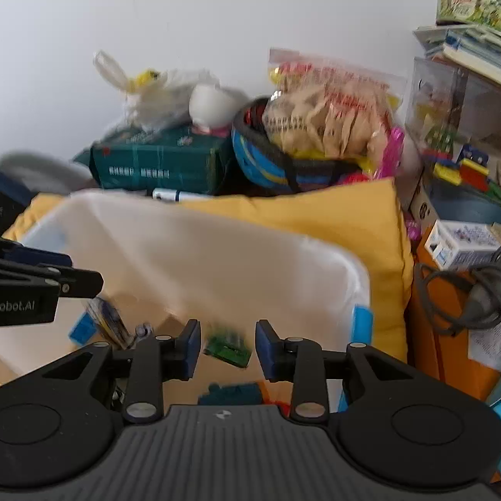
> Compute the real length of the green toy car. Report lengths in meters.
Roughly 0.048 m.
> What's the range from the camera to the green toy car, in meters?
Roughly 0.281 m.
